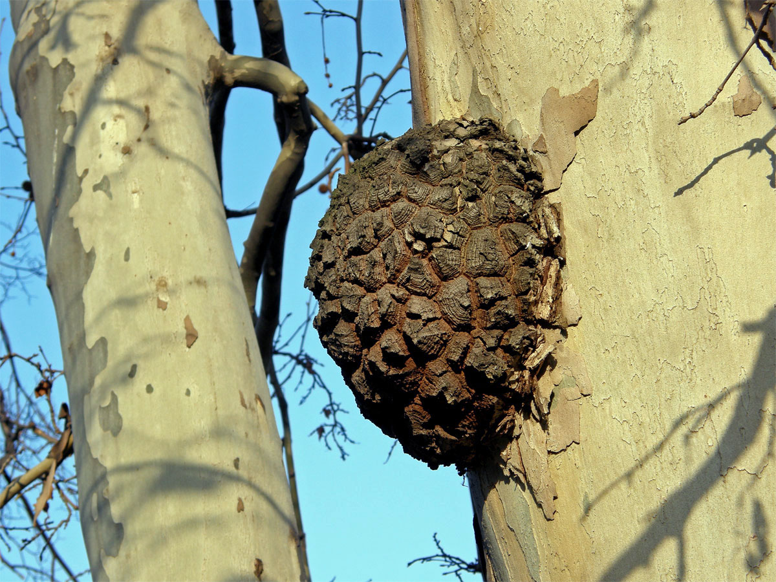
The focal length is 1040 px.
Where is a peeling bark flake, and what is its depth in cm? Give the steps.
Location: (562, 129)
Edge pixels: (544, 189), (593, 79)
Apparent size = √((593 - 544)² + (189 - 79)²) = 120 px
True size ≈ 15.0 cm
Depth = focal length · true size / apparent size = 1040 · 15.0 / 120 = 130.0 cm
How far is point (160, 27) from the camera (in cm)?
170.3
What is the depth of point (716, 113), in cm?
120.1
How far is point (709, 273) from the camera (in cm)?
116.7
